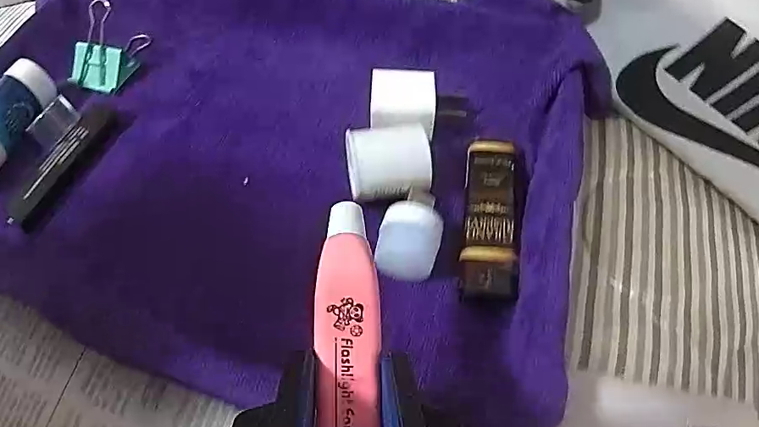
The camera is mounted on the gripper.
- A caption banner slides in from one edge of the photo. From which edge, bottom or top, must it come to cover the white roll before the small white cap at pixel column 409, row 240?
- top
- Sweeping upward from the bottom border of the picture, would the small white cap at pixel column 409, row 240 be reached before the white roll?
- yes
